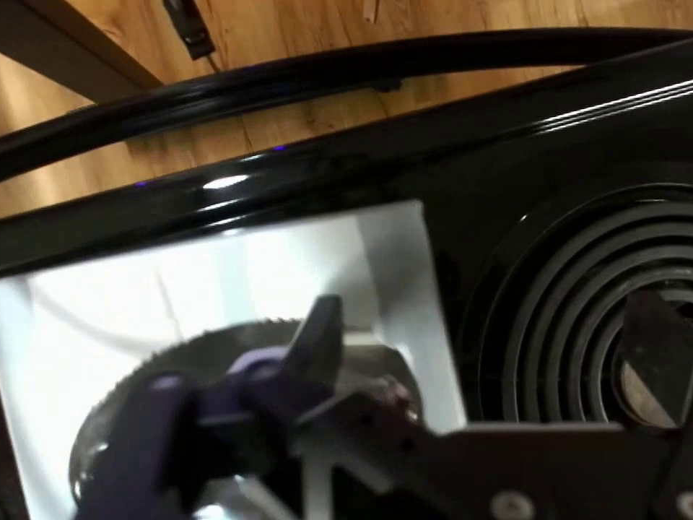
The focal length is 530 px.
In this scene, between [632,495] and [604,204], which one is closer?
[632,495]

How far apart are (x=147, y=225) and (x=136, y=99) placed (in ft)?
0.377

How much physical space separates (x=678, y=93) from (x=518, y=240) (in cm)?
12.2

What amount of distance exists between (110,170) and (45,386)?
997 mm

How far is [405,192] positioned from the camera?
0.908 feet

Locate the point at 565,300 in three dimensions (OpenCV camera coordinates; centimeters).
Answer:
(11.8, 2.2, 27.7)

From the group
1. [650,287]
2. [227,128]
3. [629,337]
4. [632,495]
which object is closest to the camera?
[632,495]

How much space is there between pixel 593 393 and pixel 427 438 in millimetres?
230

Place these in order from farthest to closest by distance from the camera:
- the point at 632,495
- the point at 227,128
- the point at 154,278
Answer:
1. the point at 227,128
2. the point at 154,278
3. the point at 632,495

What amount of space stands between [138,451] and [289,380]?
0.031 m

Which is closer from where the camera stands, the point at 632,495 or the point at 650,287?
the point at 632,495

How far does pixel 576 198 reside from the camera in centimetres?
27.9

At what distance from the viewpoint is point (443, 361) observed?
0.864 feet

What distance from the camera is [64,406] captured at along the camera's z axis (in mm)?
262

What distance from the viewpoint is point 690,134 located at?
28.2 centimetres

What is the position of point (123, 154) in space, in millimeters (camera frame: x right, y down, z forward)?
(-468, -222, 1159)

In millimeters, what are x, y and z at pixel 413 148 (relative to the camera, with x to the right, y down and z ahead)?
(35, -58, 273)

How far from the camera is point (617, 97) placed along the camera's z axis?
0.908 ft

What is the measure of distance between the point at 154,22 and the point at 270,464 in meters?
1.216

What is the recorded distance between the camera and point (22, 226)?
26.7cm

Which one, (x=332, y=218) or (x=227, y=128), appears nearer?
(x=332, y=218)

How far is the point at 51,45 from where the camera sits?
1.982 feet

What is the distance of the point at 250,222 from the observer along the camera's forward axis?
0.893ft
